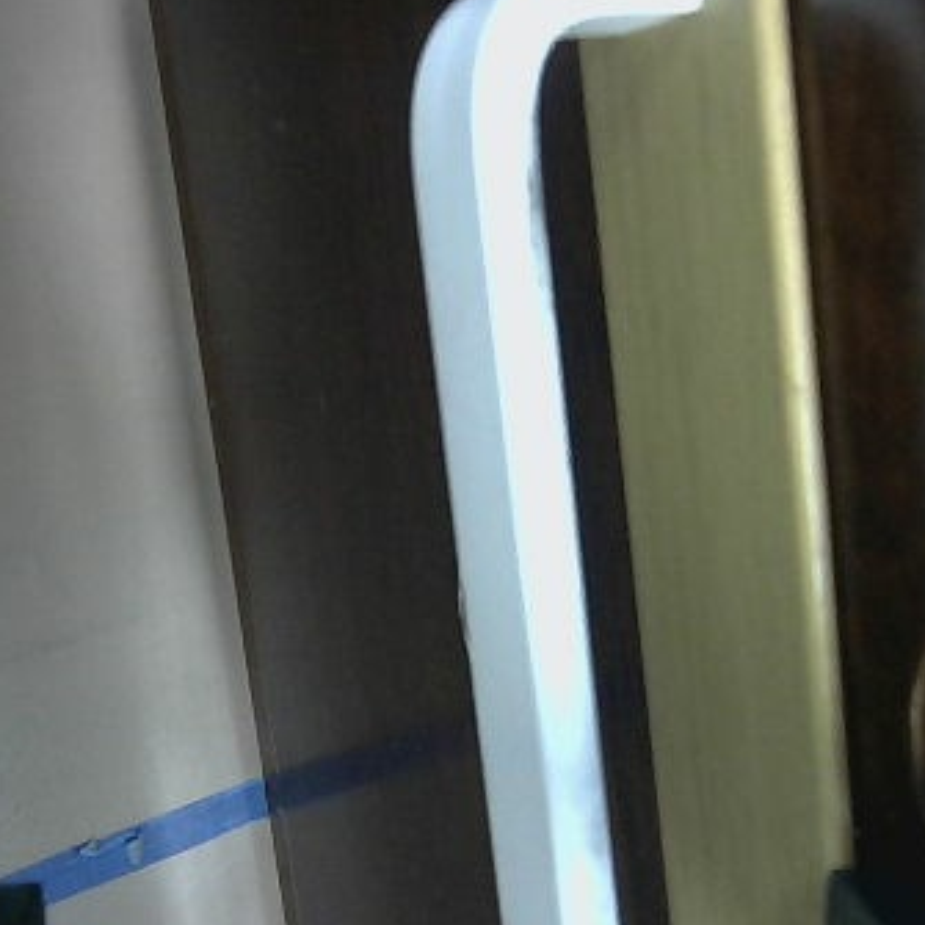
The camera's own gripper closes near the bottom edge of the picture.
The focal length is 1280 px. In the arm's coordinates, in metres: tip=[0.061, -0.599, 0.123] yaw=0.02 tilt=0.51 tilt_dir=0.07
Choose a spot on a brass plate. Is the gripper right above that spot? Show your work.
Brass plate: at (708, 468)
Where the gripper would land: (426, 904)
Error right in the picture ≈ 0.020 m
Error up in the picture ≈ 0.057 m
Picture right, in the arm's axes = (cos(yaw), sin(yaw)) = (cos(0.02), sin(0.02)) = (1.000, 0.020)
Picture up, in the arm's axes = (-sin(yaw), cos(yaw)) = (-0.020, 1.000)
Move = error right · picture right + error up · picture up = 0.020 · (1.000, 0.020) + 0.057 · (-0.020, 1.000) = (0.019, 0.057) m
New position = tip + move = (0.061, -0.599) + (0.019, 0.057) = (0.080, -0.542) m
Distance to move = √(0.019² + 0.057²) = 0.060 m
Lined up (within 0.02 m)? 0.060 ≥ 0.02, so no
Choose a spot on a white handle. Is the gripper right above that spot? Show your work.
White handle: at (503, 556)
Where the gripper would land: (426, 904)
Error right in the picture ≈ -0.005 m, ignoring height (the point only appears right of the landing spot because of the viewpoint)
Error up in the picture ≈ 0.048 m
Picture right, in the arm's axes = (cos(yaw), sin(yaw)) = (cos(0.02), sin(0.02)) = (1.000, 0.020)
Picture up, in the arm's axes = (-sin(yaw), cos(yaw)) = (-0.020, 1.000)
Move = error right · picture right + error up · picture up = -0.005 · (1.000, 0.020) + 0.048 · (-0.020, 1.000) = (-0.006, 0.048) m
New position = tip + move = (0.061, -0.599) + (-0.006, 0.048) = (0.055, -0.551) m
Distance to move = √((-0.006)² + 0.048²) = 0.048 m
Lined up (within 0.02 m)? 0.048 ≥ 0.02, so no
